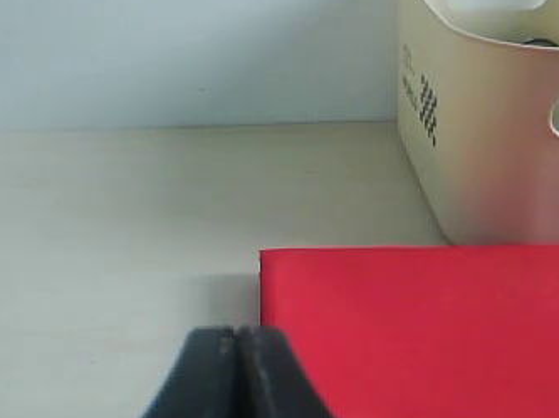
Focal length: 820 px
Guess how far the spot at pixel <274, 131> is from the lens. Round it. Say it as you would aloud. Twenty-seven inches
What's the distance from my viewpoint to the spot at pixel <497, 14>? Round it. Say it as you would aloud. Twenty-six inches
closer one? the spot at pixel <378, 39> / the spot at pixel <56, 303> The spot at pixel <56, 303>
